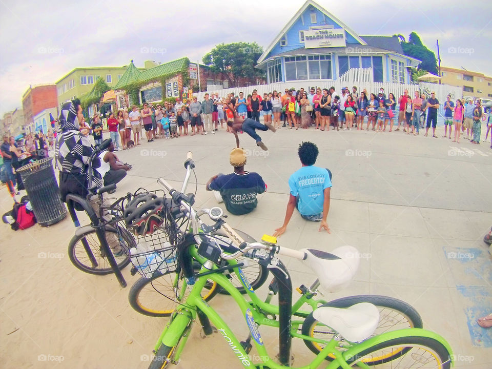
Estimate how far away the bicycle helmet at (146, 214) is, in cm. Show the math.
Edge pixels: (144, 193), (144, 236)
Real span ≈ 31.4 cm
Span in the image = 236 - 193 = 43 px
Focal length ≈ 320 px
Depth = focal length · real span / span in the image = 320 · 31.4 / 43 = 233.7 cm
